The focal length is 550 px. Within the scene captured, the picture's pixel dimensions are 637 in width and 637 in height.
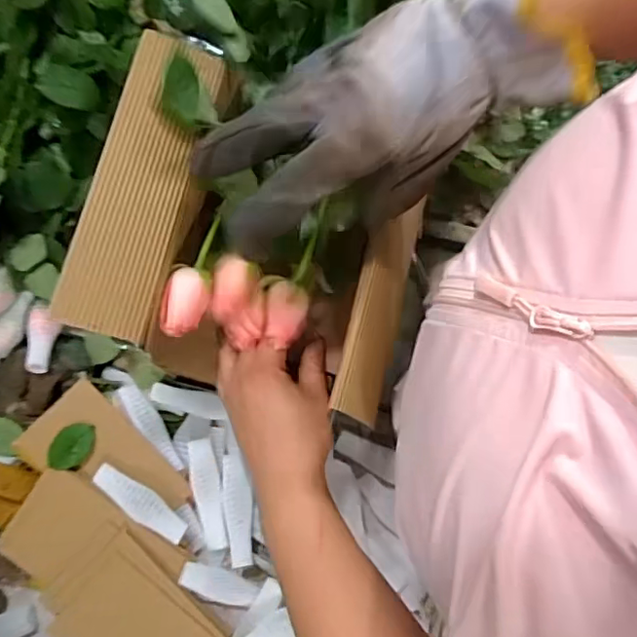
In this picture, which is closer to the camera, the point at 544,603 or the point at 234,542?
the point at 544,603

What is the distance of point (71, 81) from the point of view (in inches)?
18.99

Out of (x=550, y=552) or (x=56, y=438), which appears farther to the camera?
(x=56, y=438)

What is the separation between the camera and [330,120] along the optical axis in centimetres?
28.7

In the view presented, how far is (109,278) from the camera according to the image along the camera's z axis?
1.115 feet

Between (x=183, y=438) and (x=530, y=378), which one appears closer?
(x=530, y=378)

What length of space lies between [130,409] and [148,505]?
0.314 ft

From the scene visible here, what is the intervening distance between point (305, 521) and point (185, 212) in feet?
0.702

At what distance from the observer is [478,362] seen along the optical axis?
0.227 metres

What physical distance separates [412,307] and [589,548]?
38.1 centimetres

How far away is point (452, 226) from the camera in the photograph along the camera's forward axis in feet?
1.850

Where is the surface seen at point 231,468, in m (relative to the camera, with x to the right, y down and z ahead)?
(-0.079, 0.136, 0.498)

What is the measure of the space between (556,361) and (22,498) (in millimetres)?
469

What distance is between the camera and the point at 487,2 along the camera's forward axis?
0.268 m

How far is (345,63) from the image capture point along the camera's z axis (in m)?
0.299

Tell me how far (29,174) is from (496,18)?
417 mm

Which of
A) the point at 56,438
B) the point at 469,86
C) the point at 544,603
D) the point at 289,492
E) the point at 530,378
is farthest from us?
the point at 56,438

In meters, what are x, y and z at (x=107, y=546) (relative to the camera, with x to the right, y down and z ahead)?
(-0.176, 0.191, 0.458)

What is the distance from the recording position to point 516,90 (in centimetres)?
28.7

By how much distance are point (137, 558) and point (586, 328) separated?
406mm

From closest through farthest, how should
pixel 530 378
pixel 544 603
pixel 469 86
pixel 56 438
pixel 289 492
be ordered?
pixel 544 603
pixel 530 378
pixel 469 86
pixel 289 492
pixel 56 438

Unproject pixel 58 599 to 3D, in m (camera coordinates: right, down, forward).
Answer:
(-0.217, 0.235, 0.456)

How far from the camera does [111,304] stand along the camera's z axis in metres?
0.338
